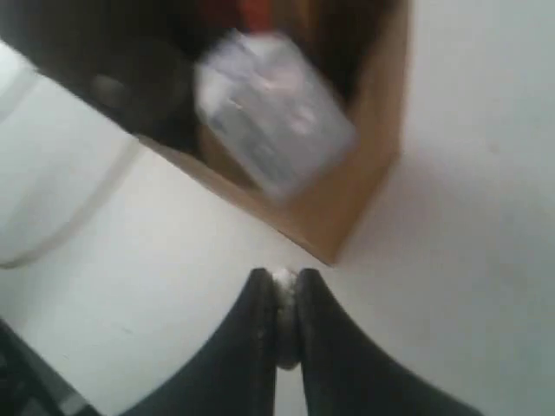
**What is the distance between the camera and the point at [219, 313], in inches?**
17.2

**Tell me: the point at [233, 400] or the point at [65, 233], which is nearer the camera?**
point at [233, 400]

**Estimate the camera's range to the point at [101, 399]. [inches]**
17.1

